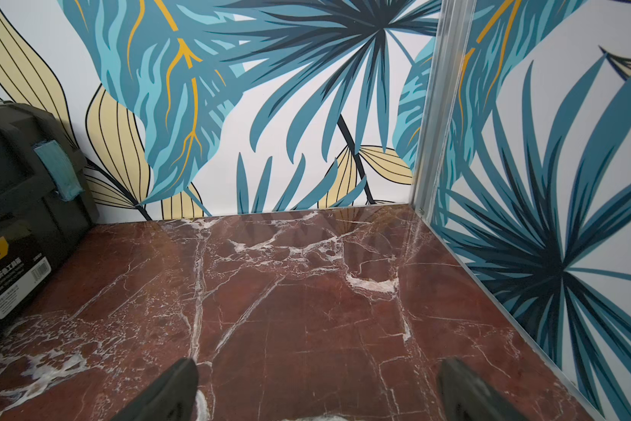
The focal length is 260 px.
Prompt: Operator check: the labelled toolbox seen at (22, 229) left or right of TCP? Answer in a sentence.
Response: To reach the labelled toolbox, the hand has to go left.

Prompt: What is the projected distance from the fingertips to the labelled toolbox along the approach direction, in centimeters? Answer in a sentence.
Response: The fingertips would draw even with the labelled toolbox after a forward move of 19.7 centimeters.

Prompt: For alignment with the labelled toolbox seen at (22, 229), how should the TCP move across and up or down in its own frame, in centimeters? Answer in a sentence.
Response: In the tool frame, pointing the fingers straight at the labelled toolbox seen at (22, 229) calls for a shift of 34.3 centimeters left and 4.9 centimeters down.

